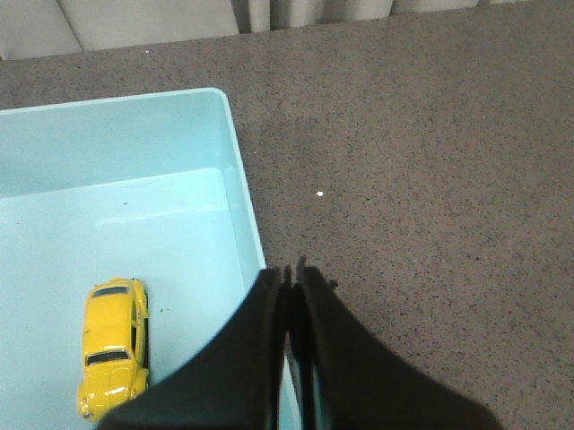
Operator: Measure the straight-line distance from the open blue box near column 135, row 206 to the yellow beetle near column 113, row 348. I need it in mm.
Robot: 145 millimeters.
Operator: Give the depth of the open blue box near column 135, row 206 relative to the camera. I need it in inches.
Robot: 16.5 inches.
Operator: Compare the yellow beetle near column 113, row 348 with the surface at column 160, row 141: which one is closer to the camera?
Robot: The yellow beetle near column 113, row 348.
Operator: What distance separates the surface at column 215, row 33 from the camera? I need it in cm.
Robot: 56.8 centimeters.
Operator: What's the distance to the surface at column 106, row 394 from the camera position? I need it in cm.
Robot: 30.9 centimeters.
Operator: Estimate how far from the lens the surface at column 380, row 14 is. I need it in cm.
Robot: 61.5 centimeters.
